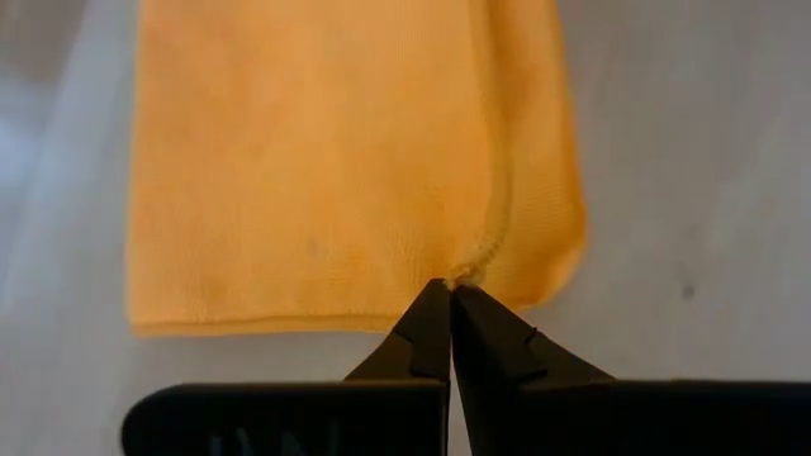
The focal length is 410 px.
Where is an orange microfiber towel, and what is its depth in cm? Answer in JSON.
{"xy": [352, 150], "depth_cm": 17.5}
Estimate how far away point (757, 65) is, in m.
0.154
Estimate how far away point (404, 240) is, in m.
0.161
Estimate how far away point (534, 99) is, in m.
0.163
